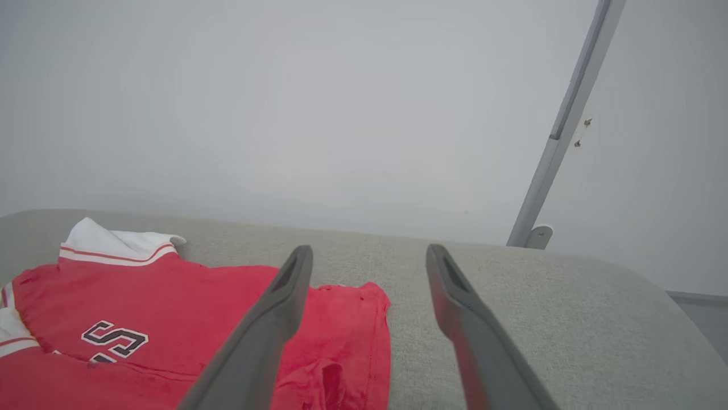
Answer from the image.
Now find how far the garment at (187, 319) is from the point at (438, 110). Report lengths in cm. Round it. around 45 centimeters
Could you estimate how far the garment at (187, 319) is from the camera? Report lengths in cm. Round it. around 27 centimeters
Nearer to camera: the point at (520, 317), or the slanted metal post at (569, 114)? the point at (520, 317)
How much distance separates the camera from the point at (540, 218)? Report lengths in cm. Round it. around 60 centimeters
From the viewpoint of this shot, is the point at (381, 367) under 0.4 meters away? yes
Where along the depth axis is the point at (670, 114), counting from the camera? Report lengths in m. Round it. around 0.47 meters
